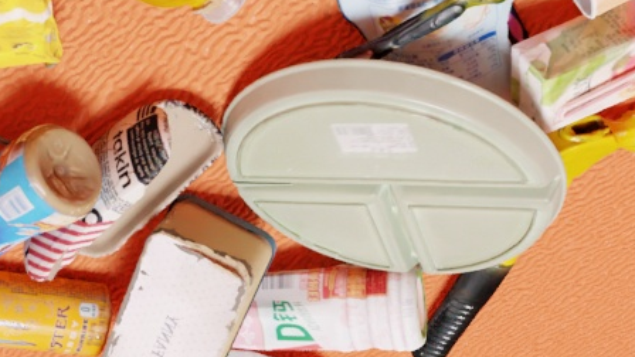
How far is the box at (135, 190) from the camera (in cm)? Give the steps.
Edges: (25, 271), (202, 112)
Actual size ≈ 16.3 cm
Apparent size = √((202 - 25)² + (271 - 112)²) = 238 px
Focal length ≈ 1300 px
Distance from the camera = focal length × actual size / apparent size = 1300 × 16.3 / 238 = 89.0 cm
